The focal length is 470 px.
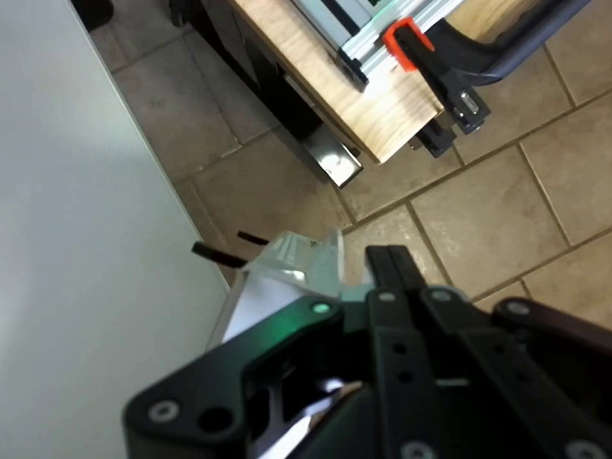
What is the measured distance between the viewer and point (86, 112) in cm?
43.9

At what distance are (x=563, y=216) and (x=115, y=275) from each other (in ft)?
3.58

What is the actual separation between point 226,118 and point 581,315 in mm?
1005

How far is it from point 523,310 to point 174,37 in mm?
1157

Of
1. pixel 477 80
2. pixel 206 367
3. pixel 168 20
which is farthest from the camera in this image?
pixel 168 20

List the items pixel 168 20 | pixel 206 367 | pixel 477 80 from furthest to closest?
1. pixel 168 20
2. pixel 477 80
3. pixel 206 367

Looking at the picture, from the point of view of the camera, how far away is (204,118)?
44.15 inches

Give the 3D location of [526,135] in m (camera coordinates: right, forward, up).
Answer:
(0.539, 1.154, 0.231)

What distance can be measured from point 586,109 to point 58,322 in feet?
4.01

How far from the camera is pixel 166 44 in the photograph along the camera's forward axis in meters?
1.11

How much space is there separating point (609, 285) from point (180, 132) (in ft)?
3.69

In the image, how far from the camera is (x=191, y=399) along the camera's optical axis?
8.9 centimetres

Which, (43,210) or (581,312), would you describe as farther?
(581,312)

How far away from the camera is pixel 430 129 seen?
1.557 ft

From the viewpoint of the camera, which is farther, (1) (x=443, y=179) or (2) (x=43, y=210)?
(1) (x=443, y=179)

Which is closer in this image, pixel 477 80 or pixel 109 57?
pixel 477 80

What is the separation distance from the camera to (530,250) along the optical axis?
3.833 feet

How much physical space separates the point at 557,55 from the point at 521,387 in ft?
4.21

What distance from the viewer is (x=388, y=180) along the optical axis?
1.15m

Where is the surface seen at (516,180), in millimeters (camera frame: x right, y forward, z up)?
(518, 1159, 122)

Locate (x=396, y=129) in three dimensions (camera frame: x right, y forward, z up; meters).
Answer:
(0.083, 0.428, 0.091)

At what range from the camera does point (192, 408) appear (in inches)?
3.42

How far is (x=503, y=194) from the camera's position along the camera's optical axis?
3.809ft
